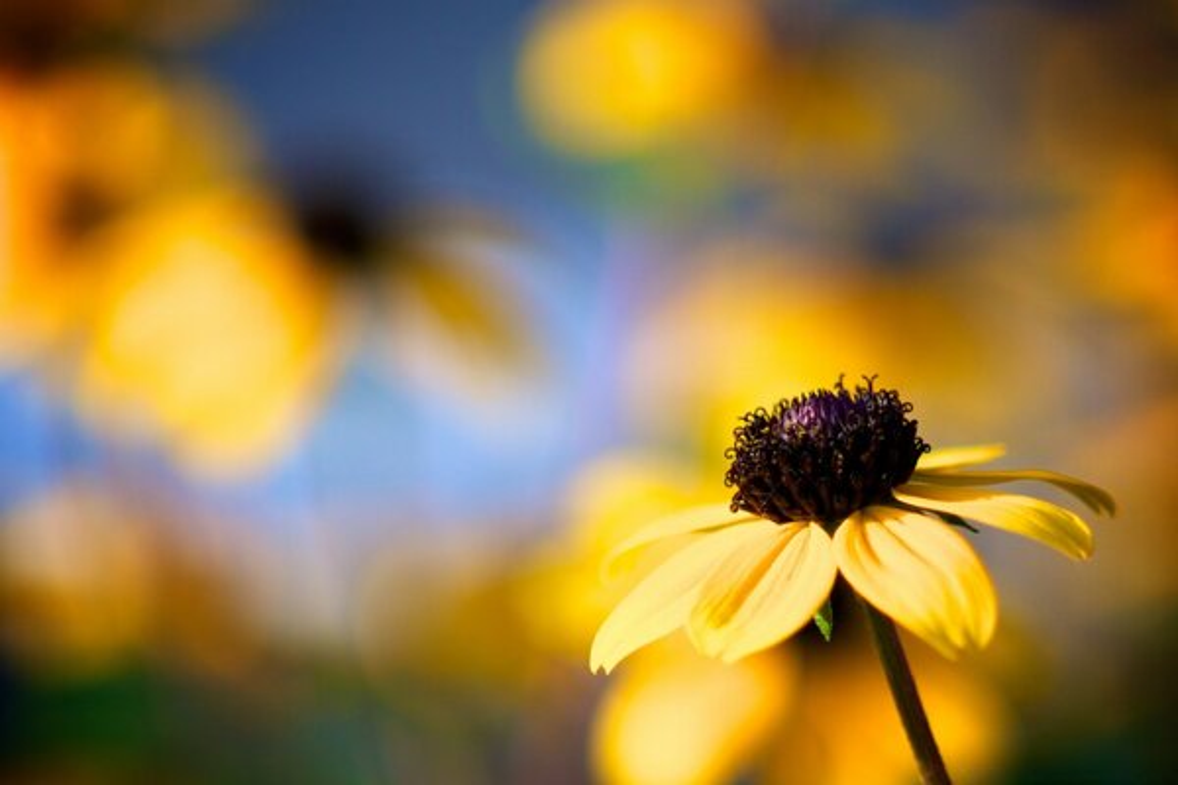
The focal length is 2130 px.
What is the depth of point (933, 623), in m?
0.146
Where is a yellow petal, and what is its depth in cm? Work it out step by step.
Location: (1006, 515)
Edge pixels: (898, 487), (1090, 536)
Span in the image = sqrt((1090 - 898)**2 + (536 - 487)**2) = 198 px
Physical span ~ 1.5 cm
Depth = focal length * physical span / span in the image = 2130 * 1.5 / 198 = 16.1 cm
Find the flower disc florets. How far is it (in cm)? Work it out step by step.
Location: (823, 454)
Edge pixels: (725, 481), (915, 428)
Span in the image = sqrt((915 - 725)**2 + (481 - 428)**2) = 197 px
Physical span ~ 1.7 cm
Depth = focal length * physical span / span in the image = 2130 * 1.7 / 197 = 18.4 cm
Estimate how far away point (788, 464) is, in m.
0.181
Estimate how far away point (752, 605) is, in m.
0.156
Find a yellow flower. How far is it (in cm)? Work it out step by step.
Location: (839, 526)
Edge pixels: (599, 628), (1102, 491)
Span in the image = sqrt((1102 - 599)**2 + (628 - 491)**2) = 521 px
Physical span ~ 4.1 cm
Depth = focal length * physical span / span in the image = 2130 * 4.1 / 521 = 16.8 cm
